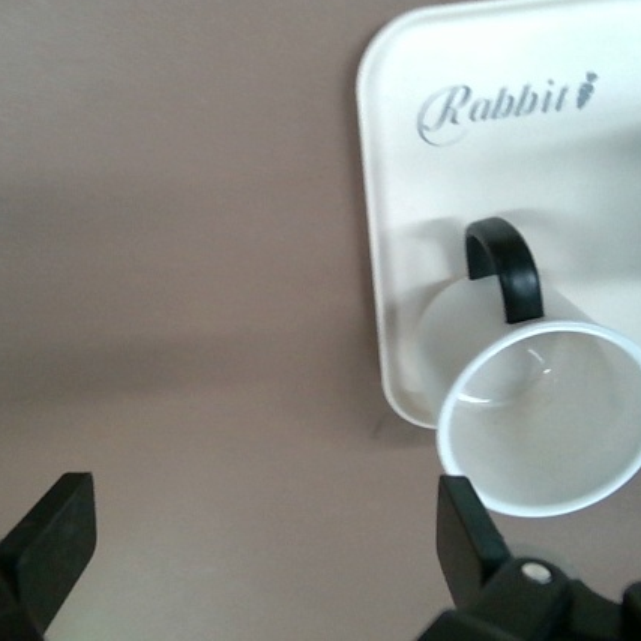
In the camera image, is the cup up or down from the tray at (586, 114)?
Down.
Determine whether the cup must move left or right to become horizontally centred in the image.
Left.
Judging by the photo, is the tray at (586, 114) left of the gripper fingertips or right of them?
Right.
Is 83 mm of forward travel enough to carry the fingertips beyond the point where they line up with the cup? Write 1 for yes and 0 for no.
0
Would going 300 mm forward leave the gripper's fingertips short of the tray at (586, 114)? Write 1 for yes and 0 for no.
0
